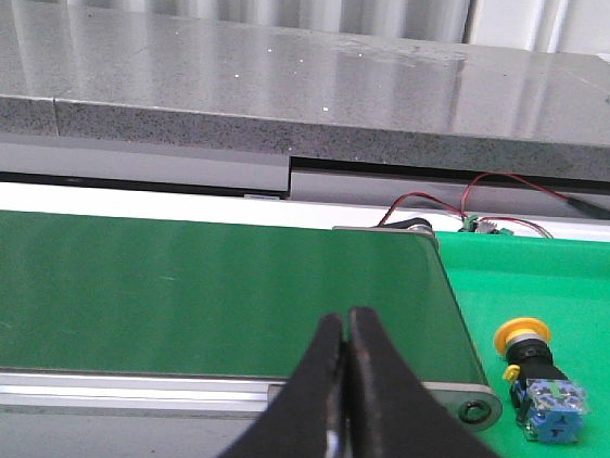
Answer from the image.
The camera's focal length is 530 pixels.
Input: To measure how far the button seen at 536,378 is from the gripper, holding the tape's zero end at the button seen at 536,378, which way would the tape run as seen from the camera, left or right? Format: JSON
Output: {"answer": "left"}
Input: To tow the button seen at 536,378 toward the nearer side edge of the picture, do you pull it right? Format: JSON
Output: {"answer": "yes"}
